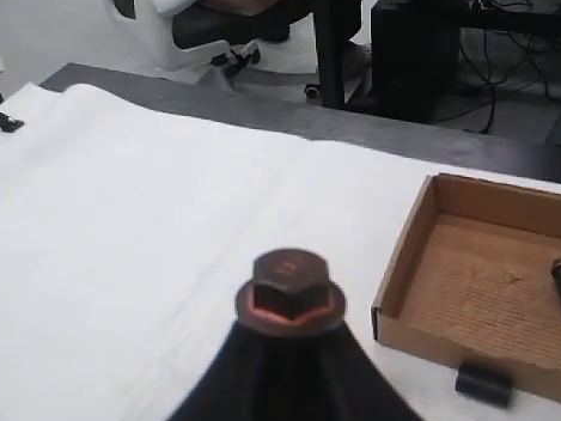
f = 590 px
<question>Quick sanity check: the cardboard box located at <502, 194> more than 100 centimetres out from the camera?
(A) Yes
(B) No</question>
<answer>(B) No</answer>
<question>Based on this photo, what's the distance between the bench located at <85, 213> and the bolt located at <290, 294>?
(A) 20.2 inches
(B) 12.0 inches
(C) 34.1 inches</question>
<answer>(A) 20.2 inches</answer>
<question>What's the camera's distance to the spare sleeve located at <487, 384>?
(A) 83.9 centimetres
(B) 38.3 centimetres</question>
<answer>(B) 38.3 centimetres</answer>
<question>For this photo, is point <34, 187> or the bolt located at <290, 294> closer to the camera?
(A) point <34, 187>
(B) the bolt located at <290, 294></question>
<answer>(B) the bolt located at <290, 294></answer>
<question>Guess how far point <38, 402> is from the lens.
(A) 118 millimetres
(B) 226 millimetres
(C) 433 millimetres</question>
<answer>(C) 433 millimetres</answer>
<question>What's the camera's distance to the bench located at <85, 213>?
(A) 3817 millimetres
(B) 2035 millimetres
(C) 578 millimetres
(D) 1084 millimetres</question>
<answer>(C) 578 millimetres</answer>
